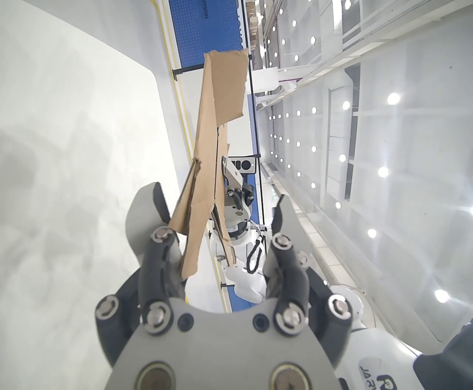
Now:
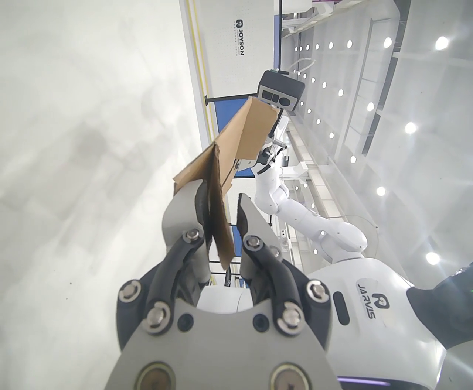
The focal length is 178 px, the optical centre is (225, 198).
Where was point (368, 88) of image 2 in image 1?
[337, 143]
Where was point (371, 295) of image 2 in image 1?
[375, 379]
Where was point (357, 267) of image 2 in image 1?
[358, 343]
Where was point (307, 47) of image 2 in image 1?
[279, 116]
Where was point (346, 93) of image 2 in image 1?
[318, 149]
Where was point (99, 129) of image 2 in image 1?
[65, 233]
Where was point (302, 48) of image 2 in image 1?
[275, 117]
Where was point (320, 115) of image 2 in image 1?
[299, 168]
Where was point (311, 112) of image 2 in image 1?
[291, 167]
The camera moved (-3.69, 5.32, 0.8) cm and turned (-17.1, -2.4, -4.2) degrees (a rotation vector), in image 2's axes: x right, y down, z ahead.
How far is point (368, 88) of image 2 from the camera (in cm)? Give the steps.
Match in image 1: (337, 143)
Lens distortion: too large to triangulate
Depth by eye: about 412.5 cm
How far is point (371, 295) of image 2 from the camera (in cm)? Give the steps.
Match in image 1: (375, 379)
Lens distortion: too large to triangulate
Depth by eye: about 35.2 cm
